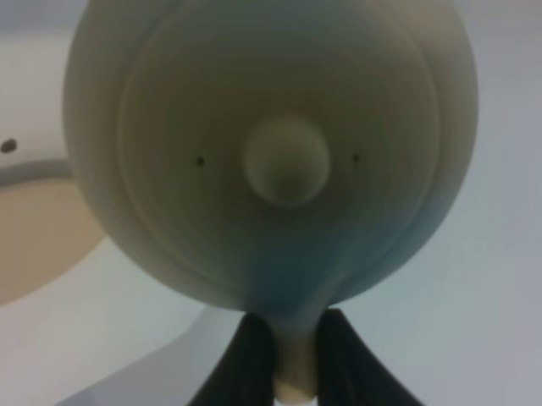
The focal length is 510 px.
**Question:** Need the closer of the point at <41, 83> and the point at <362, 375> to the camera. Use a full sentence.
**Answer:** In this photo, of the point at <41, 83> and the point at <362, 375>, the one closer to the camera is the point at <362, 375>.

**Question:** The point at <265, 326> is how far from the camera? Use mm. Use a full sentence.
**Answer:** From the lens, the point at <265, 326> is about 106 mm away.

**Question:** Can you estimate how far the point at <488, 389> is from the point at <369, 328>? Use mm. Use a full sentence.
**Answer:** The distance separating the point at <369, 328> and the point at <488, 389> is roughly 102 mm.

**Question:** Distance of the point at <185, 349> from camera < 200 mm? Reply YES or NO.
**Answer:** NO

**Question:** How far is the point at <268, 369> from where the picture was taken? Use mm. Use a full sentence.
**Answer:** From the lens, the point at <268, 369> is about 98 mm away.

